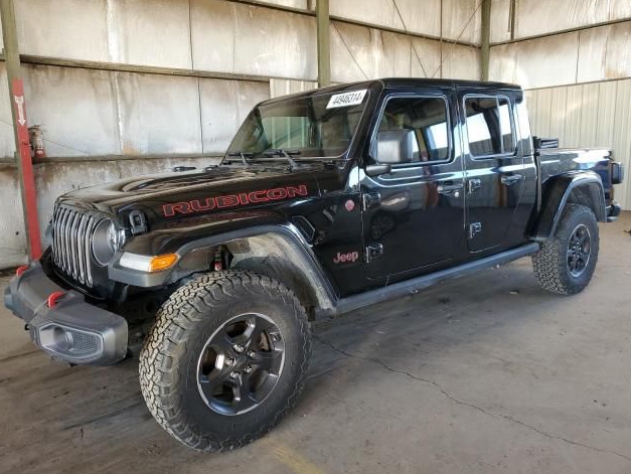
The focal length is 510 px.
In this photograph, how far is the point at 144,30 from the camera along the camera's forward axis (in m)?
6.81

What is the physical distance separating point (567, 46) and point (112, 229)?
10.5 meters

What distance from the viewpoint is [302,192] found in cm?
263

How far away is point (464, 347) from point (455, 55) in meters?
9.21

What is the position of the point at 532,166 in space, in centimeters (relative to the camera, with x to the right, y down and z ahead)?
(167, -54, 393)

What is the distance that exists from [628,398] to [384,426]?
4.45ft

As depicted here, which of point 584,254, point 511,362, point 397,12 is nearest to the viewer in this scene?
point 511,362

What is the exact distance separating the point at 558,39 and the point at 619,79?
1491 millimetres

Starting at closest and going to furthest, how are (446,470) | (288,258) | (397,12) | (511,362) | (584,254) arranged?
(446,470) < (288,258) < (511,362) < (584,254) < (397,12)

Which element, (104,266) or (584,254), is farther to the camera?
(584,254)

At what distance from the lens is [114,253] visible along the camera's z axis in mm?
2313

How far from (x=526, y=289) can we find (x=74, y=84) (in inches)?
226

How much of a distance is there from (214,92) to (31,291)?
560cm

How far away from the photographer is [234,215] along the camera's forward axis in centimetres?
237

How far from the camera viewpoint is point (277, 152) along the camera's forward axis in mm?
3214

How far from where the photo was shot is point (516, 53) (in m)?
11.1

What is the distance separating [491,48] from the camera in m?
11.5

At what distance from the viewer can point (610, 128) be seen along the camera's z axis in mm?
9777

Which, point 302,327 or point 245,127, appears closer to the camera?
point 302,327

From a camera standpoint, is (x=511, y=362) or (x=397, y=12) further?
(x=397, y=12)

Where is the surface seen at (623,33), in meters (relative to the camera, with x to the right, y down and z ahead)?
(5.63, -3.72, 9.36)

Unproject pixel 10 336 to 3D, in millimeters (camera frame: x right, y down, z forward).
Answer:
(-2327, 760, 3910)

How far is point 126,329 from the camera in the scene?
2.10 meters
